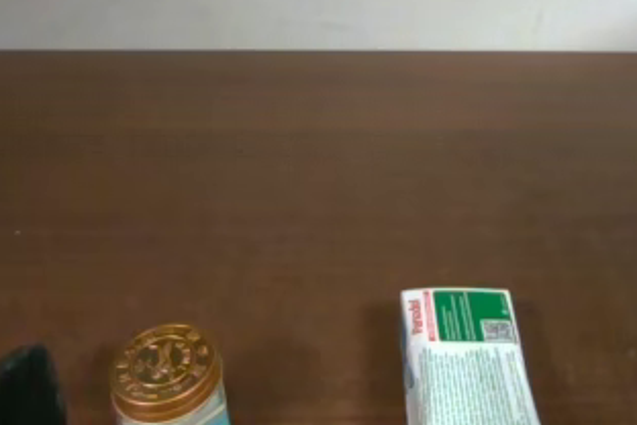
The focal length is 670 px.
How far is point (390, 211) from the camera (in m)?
0.415
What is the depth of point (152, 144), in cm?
48.3
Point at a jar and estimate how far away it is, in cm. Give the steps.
Pixel: (166, 374)
Edges: (118, 413), (225, 398)
Apparent size = sqrt((225 - 118)**2 + (413 - 398)**2) = 108 px
True size ~ 3.8 cm
Distance from the camera = focal length * true size / apparent size = 670 * 3.8 / 108 = 23.6 cm
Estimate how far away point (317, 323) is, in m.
0.332
